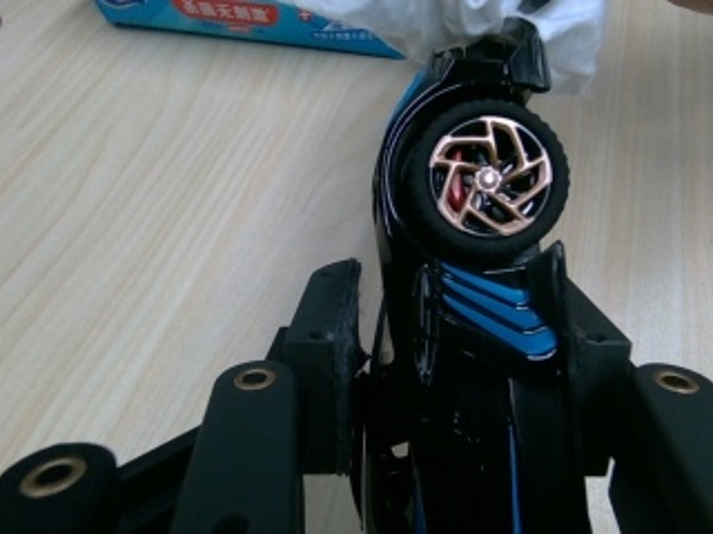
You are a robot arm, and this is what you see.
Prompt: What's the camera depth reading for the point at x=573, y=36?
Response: Depth: 8.4 cm.

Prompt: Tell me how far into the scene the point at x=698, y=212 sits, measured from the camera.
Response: It's 19.0 cm away.

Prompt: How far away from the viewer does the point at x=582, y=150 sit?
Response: Close to 21.4 cm.

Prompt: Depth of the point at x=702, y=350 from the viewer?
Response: I'd estimate 16.2 cm.

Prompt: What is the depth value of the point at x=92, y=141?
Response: Around 25.0 cm.

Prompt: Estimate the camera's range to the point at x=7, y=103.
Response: The depth is 27.2 cm.

